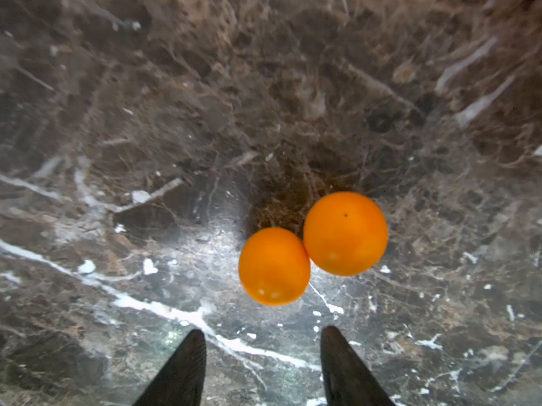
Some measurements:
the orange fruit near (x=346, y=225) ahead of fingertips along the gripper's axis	0.015 meters
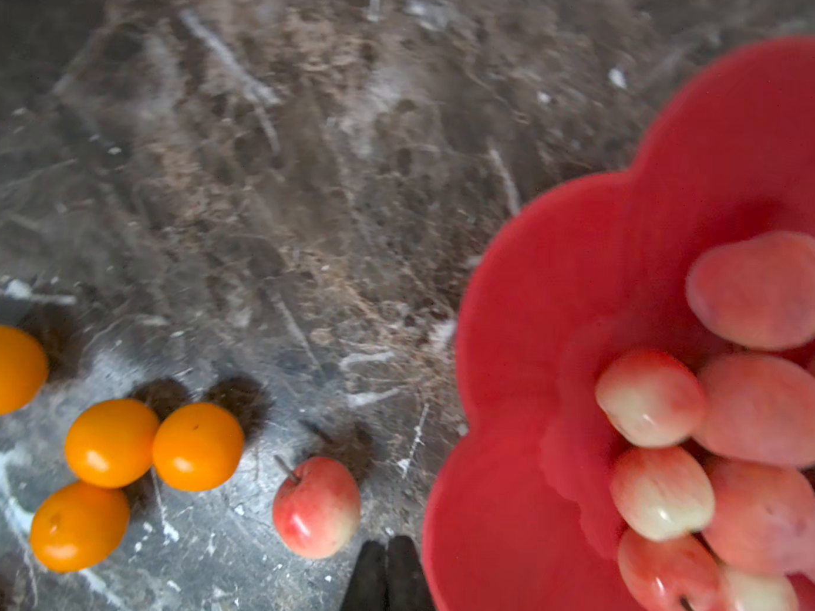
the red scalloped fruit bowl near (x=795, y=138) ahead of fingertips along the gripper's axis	0.083 meters
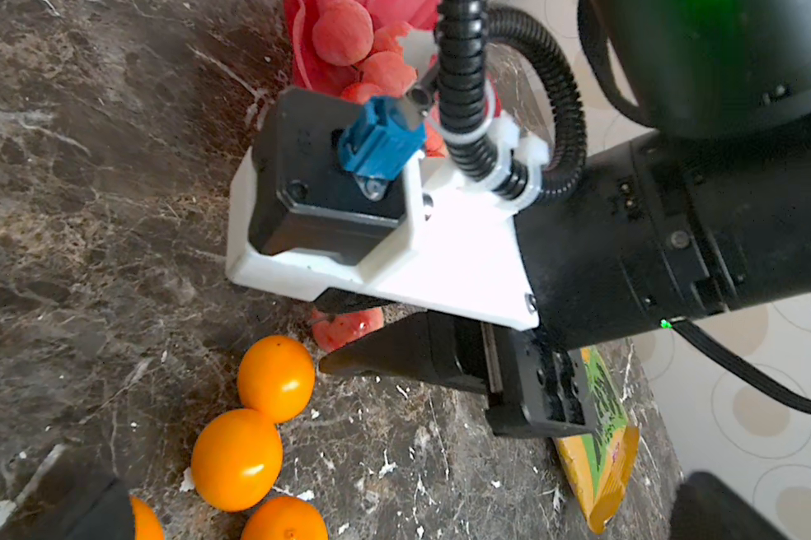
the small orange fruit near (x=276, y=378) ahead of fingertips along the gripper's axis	0.106 meters
